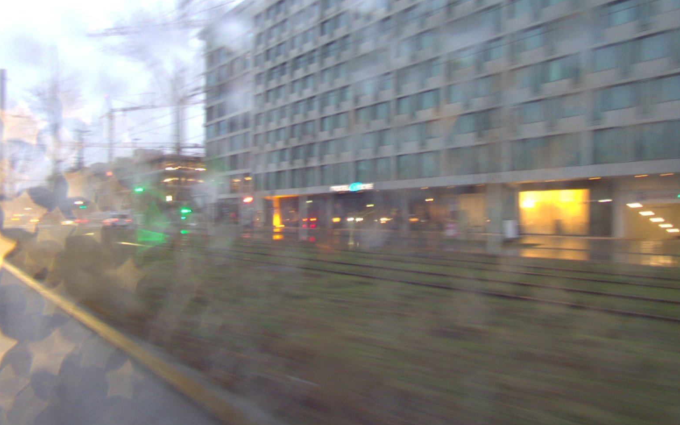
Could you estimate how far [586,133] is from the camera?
31.9 meters

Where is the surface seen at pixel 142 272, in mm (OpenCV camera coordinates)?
(-4576, 1351, 9852)

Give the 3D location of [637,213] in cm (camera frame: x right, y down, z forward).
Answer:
(2284, 5, 3517)

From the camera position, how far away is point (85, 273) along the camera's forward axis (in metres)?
9.59

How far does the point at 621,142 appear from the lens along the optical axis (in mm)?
30630

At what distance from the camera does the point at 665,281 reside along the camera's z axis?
8944 mm

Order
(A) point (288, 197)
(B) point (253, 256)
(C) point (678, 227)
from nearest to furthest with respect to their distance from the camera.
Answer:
(B) point (253, 256) < (C) point (678, 227) < (A) point (288, 197)

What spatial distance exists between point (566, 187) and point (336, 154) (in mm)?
24083

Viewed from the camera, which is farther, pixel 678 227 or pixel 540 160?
pixel 678 227

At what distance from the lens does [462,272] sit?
10.1m

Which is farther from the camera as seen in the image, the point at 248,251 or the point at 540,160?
the point at 540,160

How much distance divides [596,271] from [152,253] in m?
13.1

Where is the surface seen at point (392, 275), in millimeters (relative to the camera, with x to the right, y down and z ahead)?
(1122, 1319, 9516)

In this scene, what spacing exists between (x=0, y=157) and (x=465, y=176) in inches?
1342

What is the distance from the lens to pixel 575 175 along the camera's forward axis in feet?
106

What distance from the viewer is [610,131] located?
3236cm

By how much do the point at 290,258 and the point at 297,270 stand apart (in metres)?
3.49

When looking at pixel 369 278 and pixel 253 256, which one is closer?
pixel 369 278

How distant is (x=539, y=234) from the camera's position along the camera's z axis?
119 feet

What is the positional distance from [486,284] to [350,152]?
4121cm

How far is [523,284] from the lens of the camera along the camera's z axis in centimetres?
848

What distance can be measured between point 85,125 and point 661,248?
1383 inches

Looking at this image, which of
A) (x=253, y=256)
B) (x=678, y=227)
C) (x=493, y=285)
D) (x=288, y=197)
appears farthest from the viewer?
(x=288, y=197)
